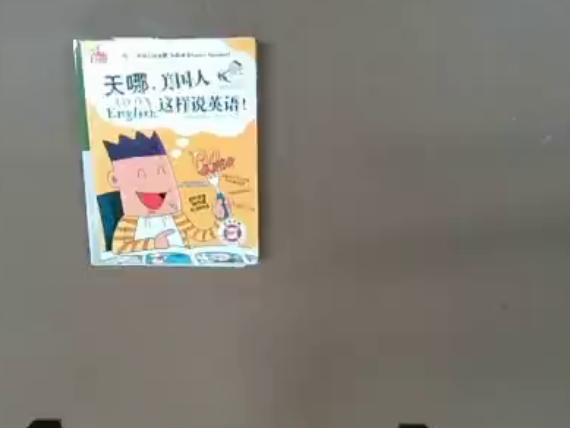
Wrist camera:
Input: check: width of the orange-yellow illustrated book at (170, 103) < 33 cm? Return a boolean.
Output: true
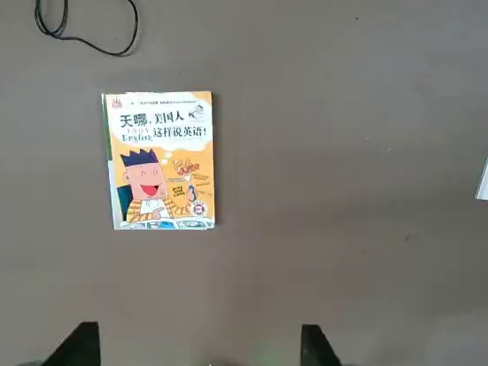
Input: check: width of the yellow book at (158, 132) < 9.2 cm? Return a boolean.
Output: false
